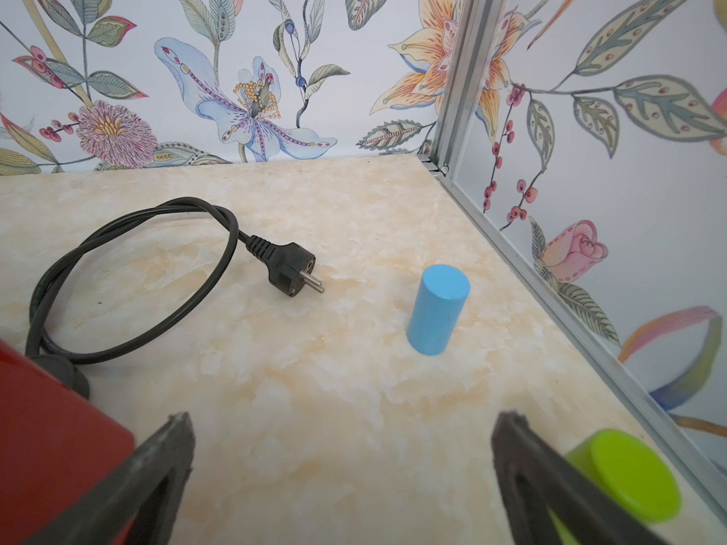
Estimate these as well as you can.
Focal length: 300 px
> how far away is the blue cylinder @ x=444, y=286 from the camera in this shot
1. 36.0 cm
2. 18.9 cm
2.
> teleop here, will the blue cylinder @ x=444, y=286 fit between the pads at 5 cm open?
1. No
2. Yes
2.
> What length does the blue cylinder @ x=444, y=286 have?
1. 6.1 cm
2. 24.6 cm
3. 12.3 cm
1.
